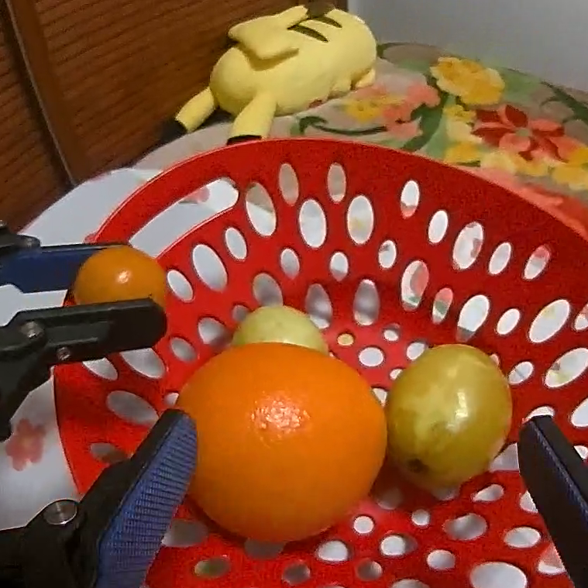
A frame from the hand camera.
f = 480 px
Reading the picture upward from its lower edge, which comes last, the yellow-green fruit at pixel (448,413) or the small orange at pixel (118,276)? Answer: The small orange.
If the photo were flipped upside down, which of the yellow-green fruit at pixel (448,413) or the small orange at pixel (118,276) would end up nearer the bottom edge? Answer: The small orange.
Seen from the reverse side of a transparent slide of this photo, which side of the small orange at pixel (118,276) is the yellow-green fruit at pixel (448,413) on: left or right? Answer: Left.
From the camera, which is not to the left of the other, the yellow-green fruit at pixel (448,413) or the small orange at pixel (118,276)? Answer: The yellow-green fruit.
